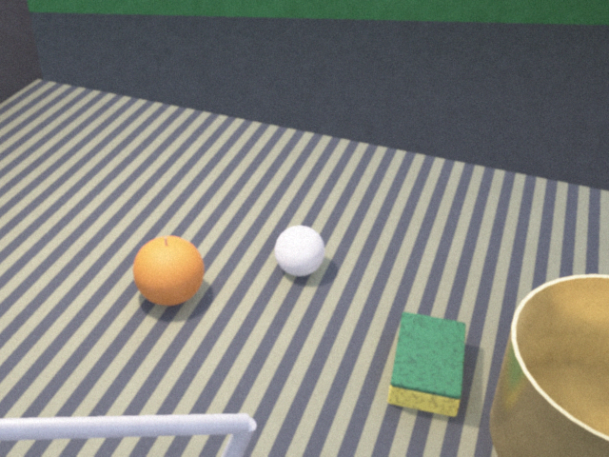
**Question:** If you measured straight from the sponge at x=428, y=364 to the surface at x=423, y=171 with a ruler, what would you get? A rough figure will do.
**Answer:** Around 396 mm, point to point.

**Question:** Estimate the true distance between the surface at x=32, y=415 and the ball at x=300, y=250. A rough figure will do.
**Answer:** Roughly 317 mm.

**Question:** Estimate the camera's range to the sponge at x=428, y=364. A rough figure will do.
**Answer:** Roughly 692 mm from the viewpoint.

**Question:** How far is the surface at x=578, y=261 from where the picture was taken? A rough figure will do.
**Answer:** Looks like 874 mm.

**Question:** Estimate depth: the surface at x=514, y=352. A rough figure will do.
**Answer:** 595 mm from the camera.

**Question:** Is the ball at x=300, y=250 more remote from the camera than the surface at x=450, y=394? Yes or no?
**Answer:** Yes.

